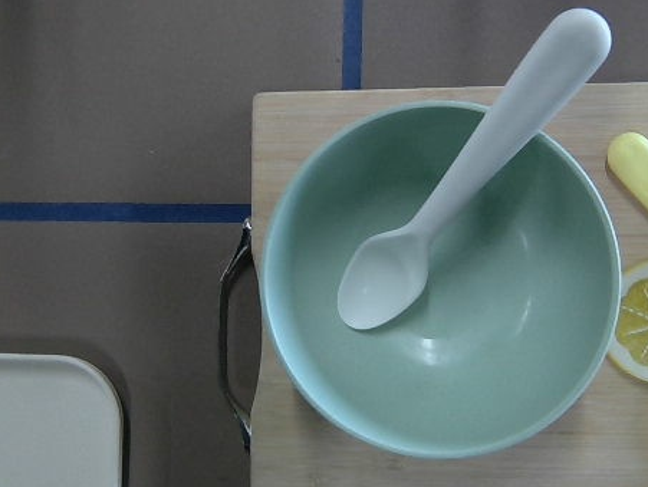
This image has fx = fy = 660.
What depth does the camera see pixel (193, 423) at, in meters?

0.352 meters

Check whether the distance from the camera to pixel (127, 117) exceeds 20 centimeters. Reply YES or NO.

YES

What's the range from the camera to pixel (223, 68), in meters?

0.354 meters

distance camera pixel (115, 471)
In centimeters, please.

35.4 centimeters

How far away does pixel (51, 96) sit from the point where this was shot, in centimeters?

36.7 centimeters

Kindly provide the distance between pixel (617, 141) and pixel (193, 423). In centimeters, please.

25.5 centimeters

